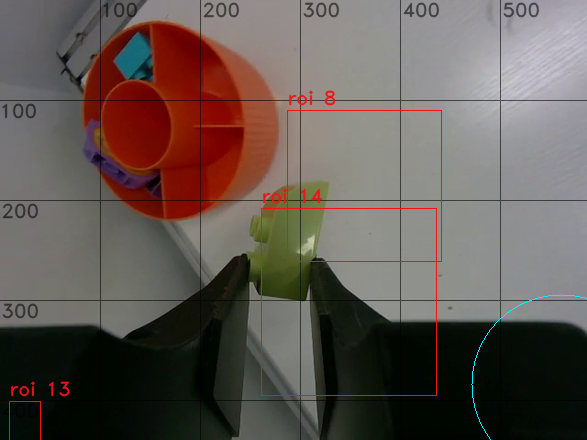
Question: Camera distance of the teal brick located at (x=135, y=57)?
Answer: Approx. 11 inches.

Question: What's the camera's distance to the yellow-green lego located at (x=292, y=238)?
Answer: Approx. 5 inches.

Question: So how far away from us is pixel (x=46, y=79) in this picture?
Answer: Approx. 18 inches.

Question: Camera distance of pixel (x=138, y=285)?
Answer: Approx. 17 inches.

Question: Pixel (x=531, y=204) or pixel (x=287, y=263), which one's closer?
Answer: Pixel (x=287, y=263).

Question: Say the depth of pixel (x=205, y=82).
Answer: Approx. 13 inches.

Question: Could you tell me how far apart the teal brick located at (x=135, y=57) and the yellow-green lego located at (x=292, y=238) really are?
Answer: Approx. 9 inches.

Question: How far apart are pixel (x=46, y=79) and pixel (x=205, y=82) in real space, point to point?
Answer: Approx. 11 inches.

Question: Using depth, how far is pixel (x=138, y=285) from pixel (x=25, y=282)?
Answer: Approx. 5 inches.

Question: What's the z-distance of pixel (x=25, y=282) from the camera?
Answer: Approx. 13 inches.

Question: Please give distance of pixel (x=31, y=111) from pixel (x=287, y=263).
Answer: Approx. 18 inches.

